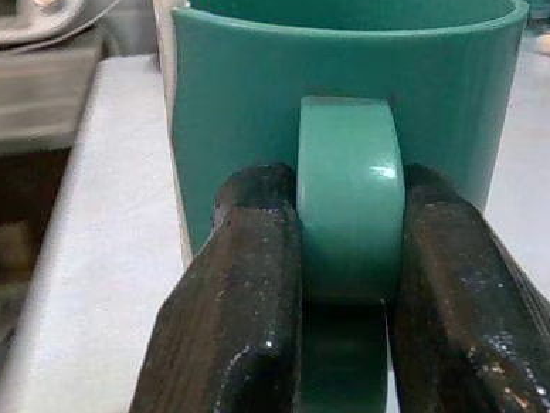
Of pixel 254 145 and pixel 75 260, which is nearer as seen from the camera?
pixel 254 145

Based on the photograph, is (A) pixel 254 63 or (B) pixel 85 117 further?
(B) pixel 85 117

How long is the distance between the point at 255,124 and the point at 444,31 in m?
0.036

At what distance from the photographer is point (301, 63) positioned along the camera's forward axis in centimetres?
9.1

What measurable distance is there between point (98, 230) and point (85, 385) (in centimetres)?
12.6

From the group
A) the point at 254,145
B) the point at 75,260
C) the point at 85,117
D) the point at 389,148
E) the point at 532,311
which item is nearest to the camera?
the point at 532,311

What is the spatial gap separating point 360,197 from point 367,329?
0.020 metres

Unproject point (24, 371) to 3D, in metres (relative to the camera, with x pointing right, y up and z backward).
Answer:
(-0.099, -0.065, -0.236)

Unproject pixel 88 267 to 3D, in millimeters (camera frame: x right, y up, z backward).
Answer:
(-95, -31, -301)

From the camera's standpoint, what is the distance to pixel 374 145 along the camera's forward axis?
0.083m

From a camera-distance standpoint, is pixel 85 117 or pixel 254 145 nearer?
pixel 254 145

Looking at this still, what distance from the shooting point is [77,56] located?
78.2cm

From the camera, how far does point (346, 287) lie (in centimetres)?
7.7

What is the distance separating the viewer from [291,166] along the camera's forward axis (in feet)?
0.335

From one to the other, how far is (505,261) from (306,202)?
26 millimetres

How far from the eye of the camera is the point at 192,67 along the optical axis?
104 mm

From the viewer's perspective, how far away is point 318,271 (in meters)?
0.077

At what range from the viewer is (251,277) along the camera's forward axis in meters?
0.065

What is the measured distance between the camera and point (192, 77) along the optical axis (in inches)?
4.15

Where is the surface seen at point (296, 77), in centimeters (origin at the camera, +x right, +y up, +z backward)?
(0.3, 2.1, -9.2)

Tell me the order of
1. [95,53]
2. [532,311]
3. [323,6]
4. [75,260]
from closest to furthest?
1. [532,311]
2. [323,6]
3. [75,260]
4. [95,53]

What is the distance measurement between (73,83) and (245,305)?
0.652m

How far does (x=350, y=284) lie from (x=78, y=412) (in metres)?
0.173
